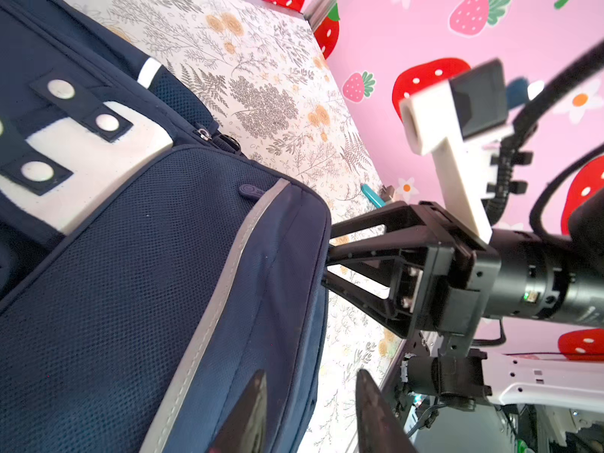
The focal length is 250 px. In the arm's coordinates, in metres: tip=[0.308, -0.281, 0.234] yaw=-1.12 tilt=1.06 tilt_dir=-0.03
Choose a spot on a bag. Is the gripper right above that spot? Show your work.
Bag: at (171, 295)
Spot straight below the gripper: (223, 374)
Error right in the picture ~ -0.033 m
Error up in the picture ~ 0.044 m
Picture right, in the arm's axes = (cos(yaw), sin(yaw)) = (cos(-1.12), sin(-1.12)) = (0.436, -0.900)
Picture up, in the arm's axes = (-sin(yaw), cos(yaw)) = (0.900, 0.436)
Move = error right * picture right + error up * picture up = -0.033 * (0.436, -0.900) + 0.044 * (0.900, 0.436) = (0.025, 0.049) m
Target = tip + move = (0.308, -0.281) + (0.025, 0.049) = (0.333, -0.232) m
Distance to move = sqrt(0.025**2 + 0.049**2) = 0.055 m
Lined up (within 0.02 m)? 0.055 >= 0.02, so no
